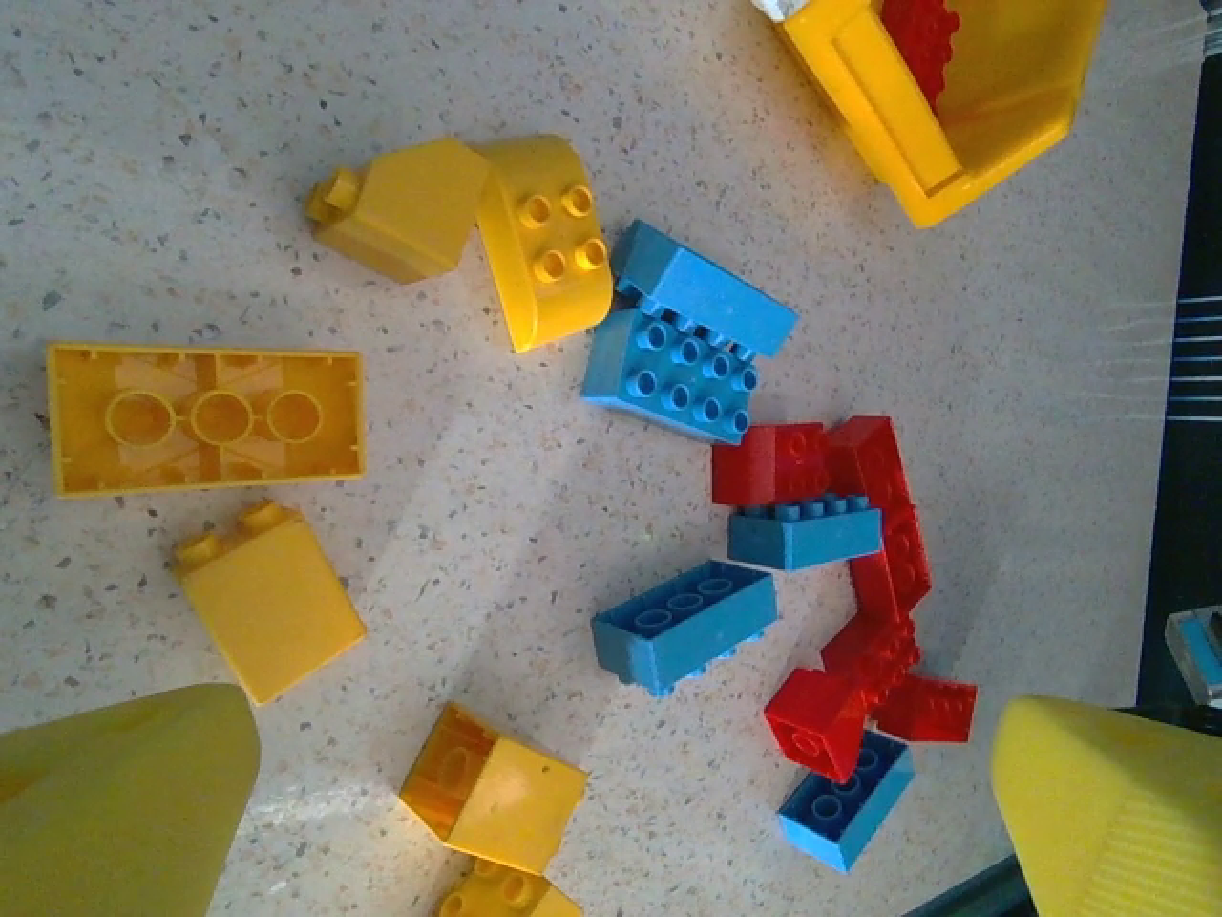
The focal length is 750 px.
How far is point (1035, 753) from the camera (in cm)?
8.4
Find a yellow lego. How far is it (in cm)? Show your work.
Position in the image: (273, 606)
Edges: (233, 536), (313, 670)
Span in the image = √((313 - 233)² + (670 - 536)²) = 156 px
Real span ≈ 4.0 cm
Distance = focal length × real span / span in the image = 750 × 4.0 / 156 = 19.2 cm
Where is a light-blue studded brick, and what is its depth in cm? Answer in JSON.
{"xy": [655, 268], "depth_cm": 23.9}
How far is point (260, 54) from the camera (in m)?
0.19
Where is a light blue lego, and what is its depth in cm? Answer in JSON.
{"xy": [659, 639], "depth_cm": 24.3}
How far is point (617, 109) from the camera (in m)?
0.26
